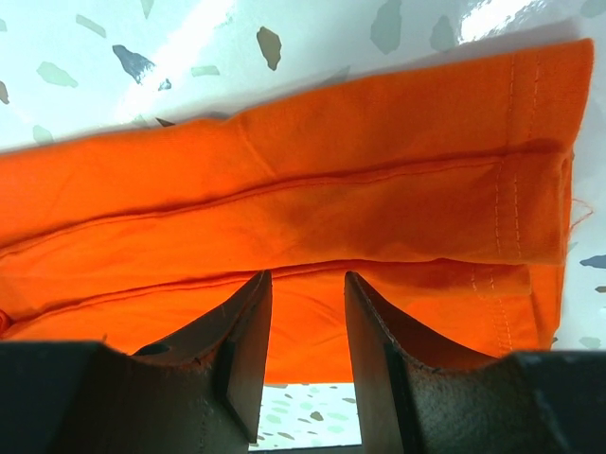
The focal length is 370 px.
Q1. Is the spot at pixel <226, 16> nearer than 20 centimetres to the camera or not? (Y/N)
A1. Y

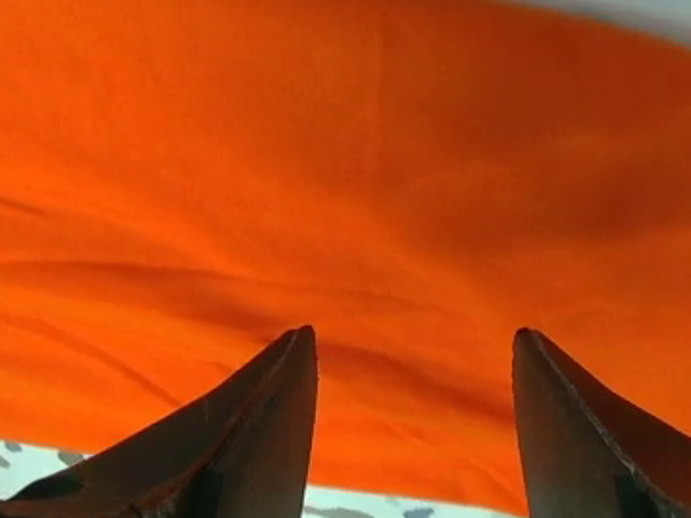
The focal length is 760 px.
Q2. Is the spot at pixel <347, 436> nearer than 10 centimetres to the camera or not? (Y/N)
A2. N

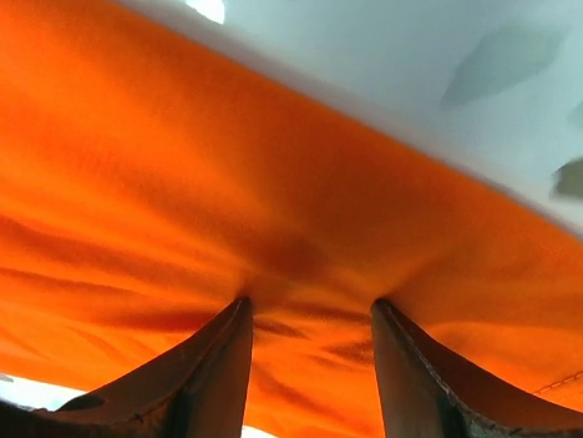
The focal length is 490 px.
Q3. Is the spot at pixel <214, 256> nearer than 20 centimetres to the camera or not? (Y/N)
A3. Y

